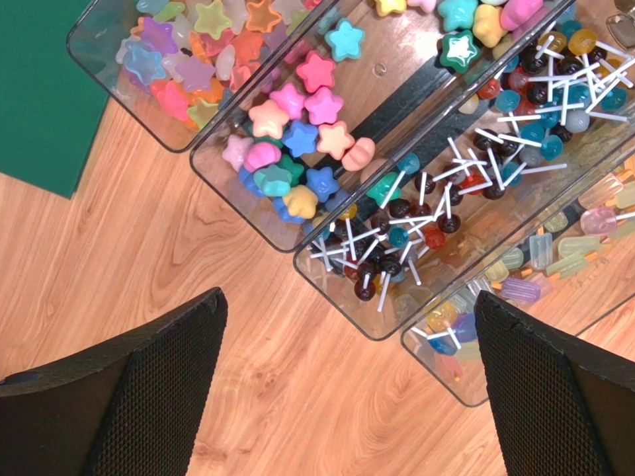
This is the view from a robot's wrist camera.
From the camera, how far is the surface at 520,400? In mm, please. I'd estimate 103 mm.
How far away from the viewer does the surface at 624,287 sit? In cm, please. I'd say 28.9 cm.
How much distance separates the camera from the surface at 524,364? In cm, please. The camera is 10.1 cm from the surface at 524,364.
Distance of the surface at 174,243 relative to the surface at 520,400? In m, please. Close to 0.265 m.
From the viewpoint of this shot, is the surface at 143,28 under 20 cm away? no
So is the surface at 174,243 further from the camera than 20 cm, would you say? yes
